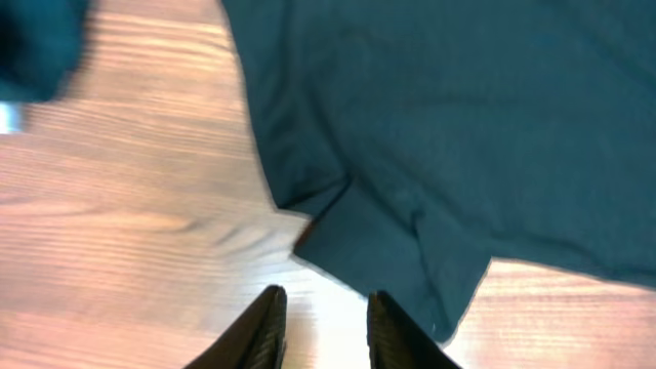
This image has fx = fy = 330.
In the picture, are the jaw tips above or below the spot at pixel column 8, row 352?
above
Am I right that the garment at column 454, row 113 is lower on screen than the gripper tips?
no
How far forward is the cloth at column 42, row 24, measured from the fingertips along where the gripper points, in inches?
7.3 in
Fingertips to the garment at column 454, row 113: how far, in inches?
8.4 in
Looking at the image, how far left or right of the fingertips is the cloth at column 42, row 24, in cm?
left by 20.0 cm
